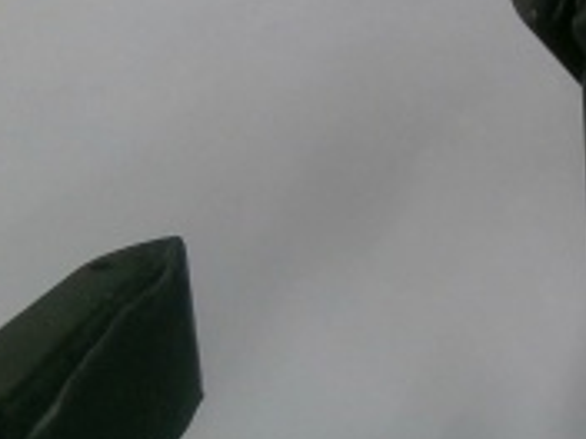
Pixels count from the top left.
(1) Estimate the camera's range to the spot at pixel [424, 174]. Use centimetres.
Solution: 27.2
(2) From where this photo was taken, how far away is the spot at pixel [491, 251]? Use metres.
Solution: 0.237
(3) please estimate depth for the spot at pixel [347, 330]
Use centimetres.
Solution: 21.6
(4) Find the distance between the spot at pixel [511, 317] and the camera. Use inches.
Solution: 8.4
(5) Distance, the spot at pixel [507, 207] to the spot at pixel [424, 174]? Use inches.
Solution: 1.4
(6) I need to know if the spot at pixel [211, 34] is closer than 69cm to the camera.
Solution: Yes.
